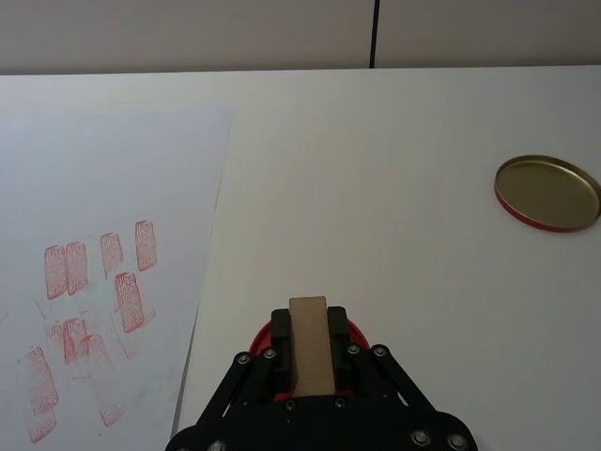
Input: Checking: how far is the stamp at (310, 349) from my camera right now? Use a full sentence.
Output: The stamp at (310, 349) is at a depth of 0.160m.
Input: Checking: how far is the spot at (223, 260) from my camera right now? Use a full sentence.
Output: The spot at (223, 260) is at a depth of 0.241m.
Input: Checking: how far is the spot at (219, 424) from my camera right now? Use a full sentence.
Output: The spot at (219, 424) is at a depth of 0.109m.
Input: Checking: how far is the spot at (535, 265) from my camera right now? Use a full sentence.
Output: The spot at (535, 265) is at a depth of 0.223m.
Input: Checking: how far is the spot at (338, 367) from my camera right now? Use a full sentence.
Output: The spot at (338, 367) is at a depth of 0.150m.
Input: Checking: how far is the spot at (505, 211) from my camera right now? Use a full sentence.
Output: The spot at (505, 211) is at a depth of 0.249m.
